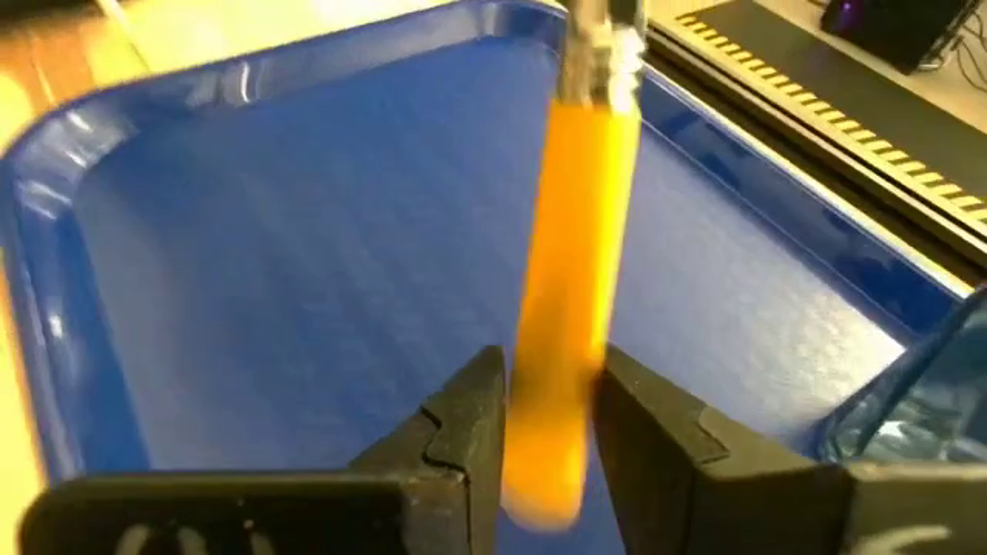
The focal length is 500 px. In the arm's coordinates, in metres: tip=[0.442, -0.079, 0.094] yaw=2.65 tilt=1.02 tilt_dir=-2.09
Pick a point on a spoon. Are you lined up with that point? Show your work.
Spoon: at (574, 262)
Where the gripper would land if lowered straight down: (551, 361)
Error right in the image ≈ 0.002 m
Error up in the image ≈ 0.005 m
Image right, in the arm's axes = (cos(yaw), sin(yaw)) = (cos(2.65), sin(2.65)) = (-0.882, 0.472)
Image up, in the arm's axes = (-sin(yaw), cos(yaw)) = (-0.472, -0.882)
Move = error right × image right + error up × image up = 0.002 × (-0.882, 0.472) + 0.005 × (-0.472, -0.882) = (-0.004, -0.003) m
Goal = tip + move = (0.442, -0.079) + (-0.004, -0.003) = (0.438, -0.082) m
Distance to move = √((-0.004)² + (-0.003)²) = 0.005 m
Lined up (within 0.02 m)? 0.005 < 0.02, so yes
